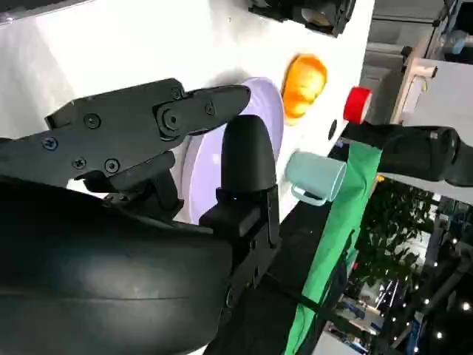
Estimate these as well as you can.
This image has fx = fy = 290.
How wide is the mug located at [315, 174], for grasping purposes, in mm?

107 mm

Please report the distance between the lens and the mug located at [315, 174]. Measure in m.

0.516 m

